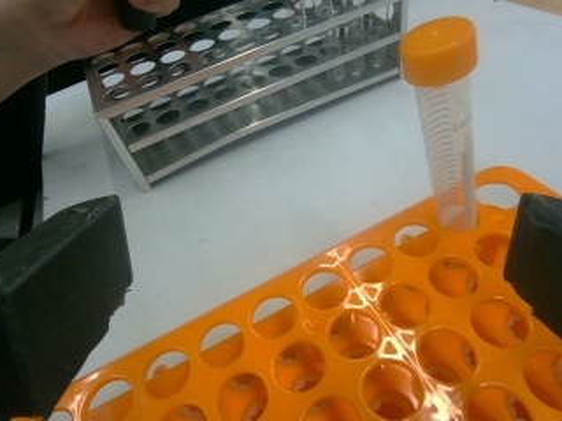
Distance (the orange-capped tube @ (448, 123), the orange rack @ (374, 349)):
81 millimetres
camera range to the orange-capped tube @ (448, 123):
123 millimetres
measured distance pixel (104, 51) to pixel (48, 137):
153 millimetres
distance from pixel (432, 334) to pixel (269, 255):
117 millimetres
